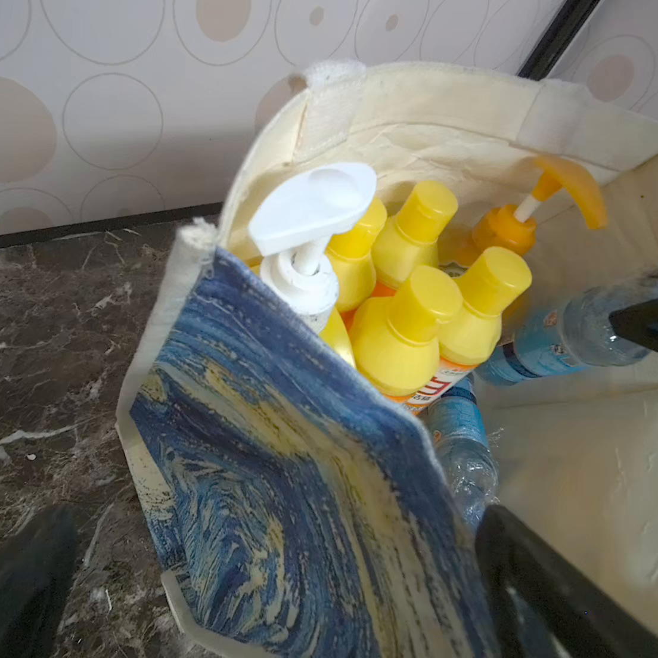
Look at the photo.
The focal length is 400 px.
In the camera image, if the gripper moves a little to the right, is it moving toward or away from the small bottle located at (453, 415)?
Options: toward | away from
toward

In a camera coordinate system whose z axis points into the scene, would the white pump located at (318, 202) sit at a lower z than the small bottle located at (453, 415)?
Options: no | yes
yes

The gripper is over the white pump located at (318, 202) and must go to the small bottle located at (453, 415). Which way across the image should it move, left or right?
Options: left | right
right

If you ran a tape measure from the lens to each object, which of the small bottle located at (453, 415) or the white pump located at (318, 202) would give the larger reading?
Options: the white pump | the small bottle
the small bottle

